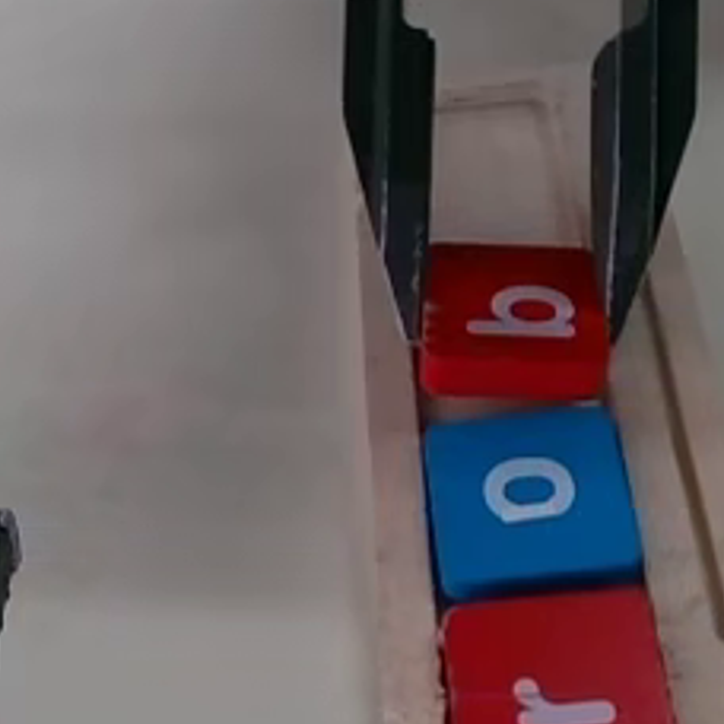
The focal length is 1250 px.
**If a hook dragged the pale wood tray at (509,141) horizontally until it lined up with the picture's centre, would it move left or right?
[A] left
[B] right**
[A]

**If the robot shifts sideways to the camera's left, does it go toward or away from the blue block at (531,503)?
[A] away from
[B] toward**
[A]

